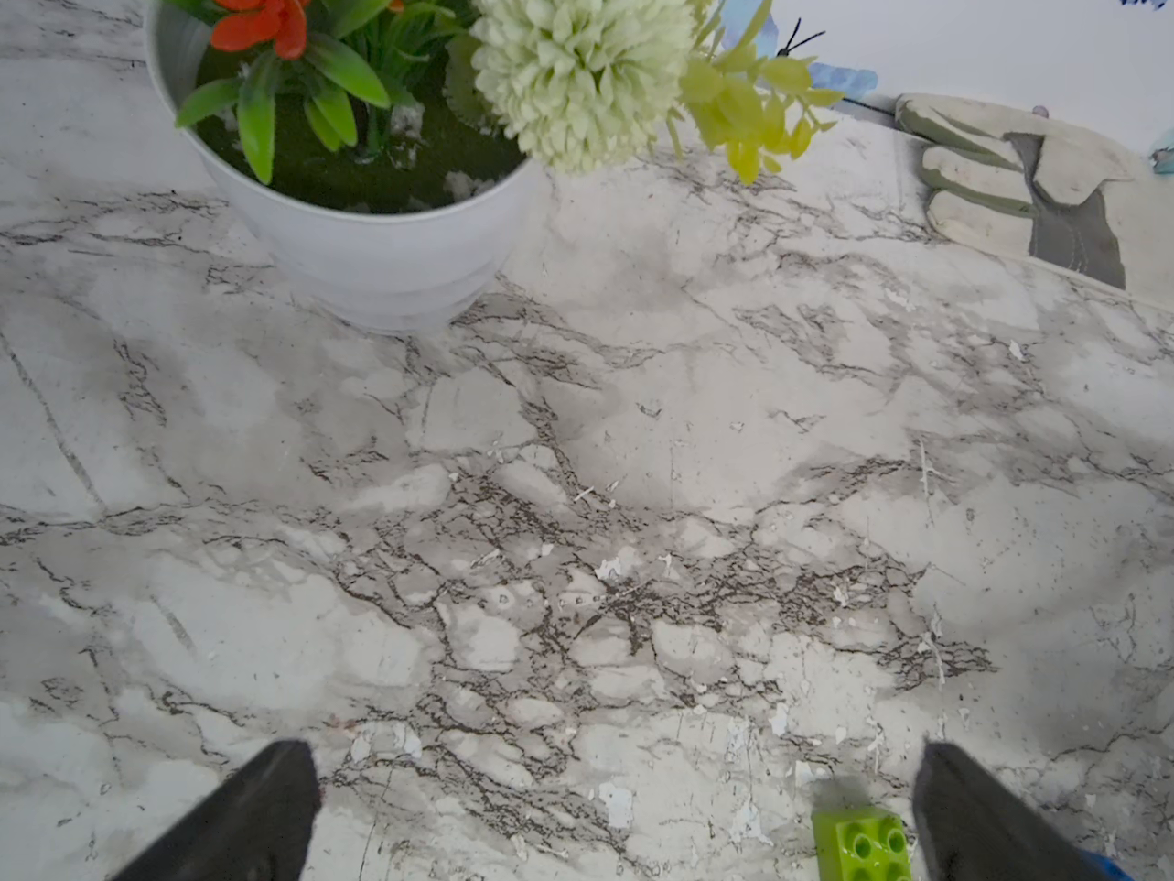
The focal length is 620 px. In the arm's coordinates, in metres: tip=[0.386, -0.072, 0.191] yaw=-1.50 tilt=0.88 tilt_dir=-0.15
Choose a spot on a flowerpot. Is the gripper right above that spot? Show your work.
Flowerpot: pixel (392, 272)
Going straight down, the gripper lands at: (495, 715)
Offset right in the picture: about -0.053 m
Offset up in the picture: about 0.134 m
Picture right, in the arm's axes = (cos(yaw), sin(yaw)) = (cos(-1.50), sin(-1.50)) = (0.071, -0.997)
Picture up, in the arm's axes = (-sin(yaw), cos(yaw)) = (0.997, 0.071)
Move = offset right * picture right + offset up * picture up = -0.053 * (0.071, -0.997) + 0.134 * (0.997, 0.071) = (0.130, 0.062) m
Goal = tip + move = (0.386, -0.072) + (0.130, 0.062) = (0.516, -0.010) m
Length of the move = sqrt(0.130^2 + 0.062^2) = 0.144 m
Lined up (within 0.02 m)? 0.144 >= 0.02, so no
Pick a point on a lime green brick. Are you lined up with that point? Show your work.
Lime green brick: pixel (862, 840)
Going straight down, the gripper lands at: (495, 715)
Offset right in the picture: about 0.152 m
Offset up in the picture: about -0.045 m
Picture right, in the arm's axes = (cos(yaw), sin(yaw)) = (cos(-1.50), sin(-1.50)) = (0.071, -0.997)
Picture up, in the arm's axes = (-sin(yaw), cos(yaw)) = (0.997, 0.071)
Move = offset right * picture right + offset up * picture up = 0.152 * (0.071, -0.997) + (-0.045) * (0.997, 0.071) = (-0.034, -0.155) m
Goal = tip + move = (0.386, -0.072) + (-0.034, -0.155) = (0.352, -0.227) m
Length of the move = sqrt((-0.034)^2 + (-0.155)^2) = 0.159 m
Lined up (within 0.02 m)? 0.159 >= 0.02, so no
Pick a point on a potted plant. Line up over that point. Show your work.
Potted plant: pixel (538, 66)
Going straight down, the gripper lands at: (495, 715)
Offset right in the picture: about -0.013 m, ignoring height (the point only appears right of the landing spot because of the viewpoint)
Offset up in the picture: about 0.155 m
Picture right, in the arm's axes = (cos(yaw), sin(yaw)) = (cos(-1.50), sin(-1.50)) = (0.071, -0.997)
Picture up, in the arm's axes = (-sin(yaw), cos(yaw)) = (0.997, 0.071)
Move = offset right * picture right + offset up * picture up = -0.013 * (0.071, -0.997) + 0.155 * (0.997, 0.071) = (0.154, 0.024) m
Goal = tip + move = (0.386, -0.072) + (0.154, 0.024) = (0.540, -0.048) m
Length of the move = sqrt(0.154^2 + 0.024^2) = 0.156 m
Lined up before the move (within 0.02 m)? 0.156 >= 0.02, so no
